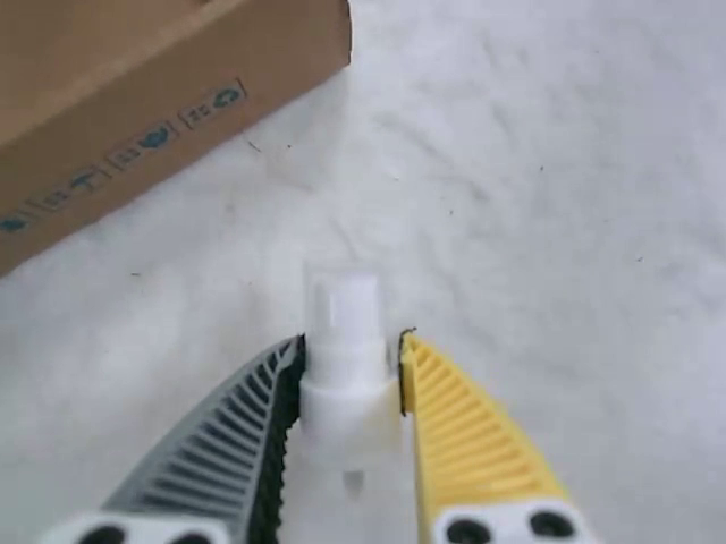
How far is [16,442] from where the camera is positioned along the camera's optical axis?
16.5 cm

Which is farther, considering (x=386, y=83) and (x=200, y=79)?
(x=386, y=83)

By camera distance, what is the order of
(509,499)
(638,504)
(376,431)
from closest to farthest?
(509,499) < (376,431) < (638,504)

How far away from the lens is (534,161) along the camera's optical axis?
173 mm

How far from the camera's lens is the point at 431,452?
0.308ft

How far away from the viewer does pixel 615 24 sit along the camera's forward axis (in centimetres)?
17.7

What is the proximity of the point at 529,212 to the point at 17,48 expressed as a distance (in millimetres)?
192

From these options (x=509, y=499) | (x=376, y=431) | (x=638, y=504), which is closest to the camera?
(x=509, y=499)

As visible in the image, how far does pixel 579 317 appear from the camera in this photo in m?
0.166

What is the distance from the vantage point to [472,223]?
173 millimetres

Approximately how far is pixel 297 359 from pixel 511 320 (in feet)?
0.254

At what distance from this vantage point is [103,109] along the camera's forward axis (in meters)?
0.133

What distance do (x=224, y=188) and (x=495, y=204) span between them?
0.094 m

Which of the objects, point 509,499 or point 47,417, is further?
point 47,417

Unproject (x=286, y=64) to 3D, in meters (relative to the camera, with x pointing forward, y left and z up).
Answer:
(0.158, 0.024, 0.065)

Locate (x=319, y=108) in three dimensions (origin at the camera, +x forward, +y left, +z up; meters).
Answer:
(0.182, 0.016, 0.059)

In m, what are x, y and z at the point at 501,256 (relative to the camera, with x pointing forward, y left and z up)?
(0.170, -0.046, 0.006)

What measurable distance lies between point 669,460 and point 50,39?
0.254 meters

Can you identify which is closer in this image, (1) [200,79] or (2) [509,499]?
(2) [509,499]

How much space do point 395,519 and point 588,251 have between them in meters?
0.106

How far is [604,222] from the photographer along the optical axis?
0.557 ft

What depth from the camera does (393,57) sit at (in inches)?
7.17

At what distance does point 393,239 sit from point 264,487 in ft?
0.336
